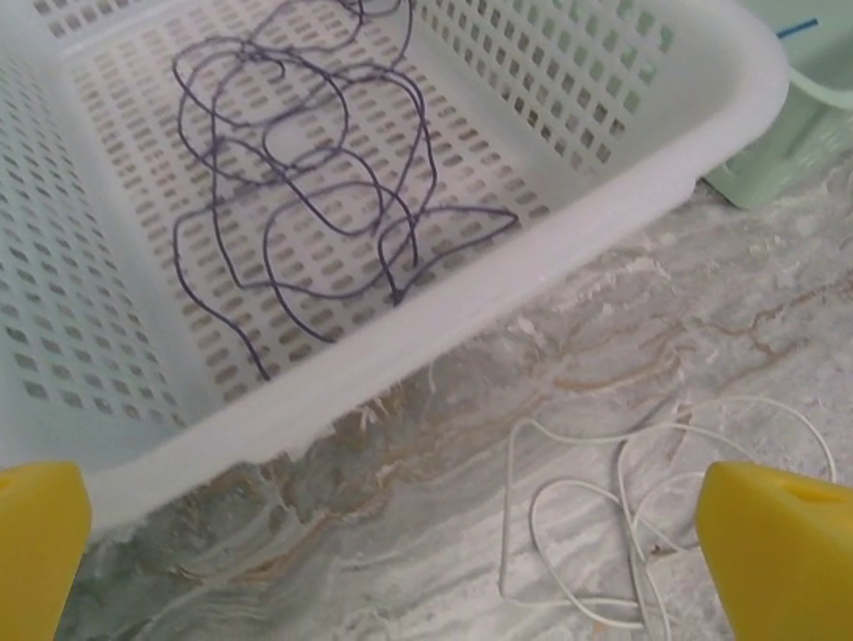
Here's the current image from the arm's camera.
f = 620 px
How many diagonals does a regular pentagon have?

A regular pentagon has five diagonals.

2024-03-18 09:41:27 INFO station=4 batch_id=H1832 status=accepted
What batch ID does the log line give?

The batch ID is H1832.

Along the tool's pointing axis, how far past the tip is the white basket seen at column 686, row 141? [mm] Roughly is fine.

105

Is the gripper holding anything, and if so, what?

Nothing, it looks empty.

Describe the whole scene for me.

A white plastic basket with a tangled dark purple cord inside sits on a grey and brown marbled surface. A loose white cord lies on the surface beside it, and part of a pale green container shows at the upper right. Two yellow gripper fingers reach in from the lower corners.

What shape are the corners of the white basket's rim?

The visible corner of the rim is rounded.

The gripper should point straight at the white basket seen at column 686, row 141. How far must it move in each in-plane direction? [mm] Roughly is fine. Positive means right and up.

85, 29

